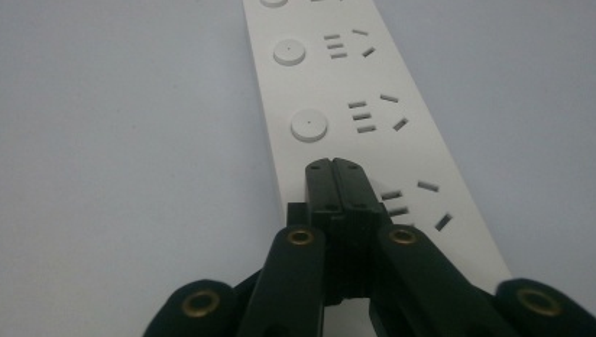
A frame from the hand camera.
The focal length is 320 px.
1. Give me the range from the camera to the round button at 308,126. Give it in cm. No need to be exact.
It's 12 centimetres away.
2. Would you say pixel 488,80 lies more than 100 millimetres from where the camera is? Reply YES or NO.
YES
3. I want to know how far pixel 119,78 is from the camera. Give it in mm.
It's about 177 millimetres away.
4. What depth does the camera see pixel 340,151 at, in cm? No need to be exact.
11 centimetres from the camera.
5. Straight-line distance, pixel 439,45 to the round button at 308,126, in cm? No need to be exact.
About 12 centimetres, straight-line.
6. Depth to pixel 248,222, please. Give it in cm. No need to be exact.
The depth is 14 centimetres.
